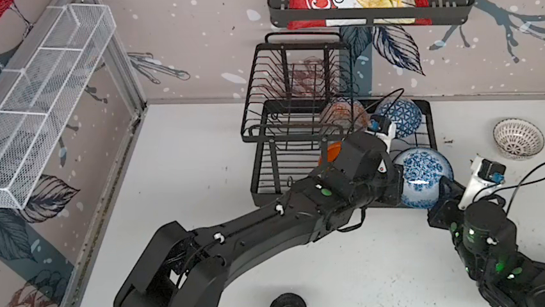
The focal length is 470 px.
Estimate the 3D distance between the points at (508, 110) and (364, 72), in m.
0.394
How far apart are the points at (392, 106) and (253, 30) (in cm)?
38.7
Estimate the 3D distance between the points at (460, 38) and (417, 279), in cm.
60.9
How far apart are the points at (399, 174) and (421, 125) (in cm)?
39.4
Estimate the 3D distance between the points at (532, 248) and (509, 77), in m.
0.489
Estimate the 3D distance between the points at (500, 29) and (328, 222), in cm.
75.6
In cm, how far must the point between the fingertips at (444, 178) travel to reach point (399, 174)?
13.4
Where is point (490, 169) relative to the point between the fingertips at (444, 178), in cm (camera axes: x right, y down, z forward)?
4.1, -2.5, -13.4
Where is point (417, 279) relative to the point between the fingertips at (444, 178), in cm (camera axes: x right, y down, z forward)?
-4.1, 20.5, 5.9
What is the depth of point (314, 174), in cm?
70.2
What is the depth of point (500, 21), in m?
1.131
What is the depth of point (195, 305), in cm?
46.0
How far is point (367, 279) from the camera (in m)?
0.918
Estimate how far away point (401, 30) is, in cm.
115.8
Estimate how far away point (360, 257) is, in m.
0.954
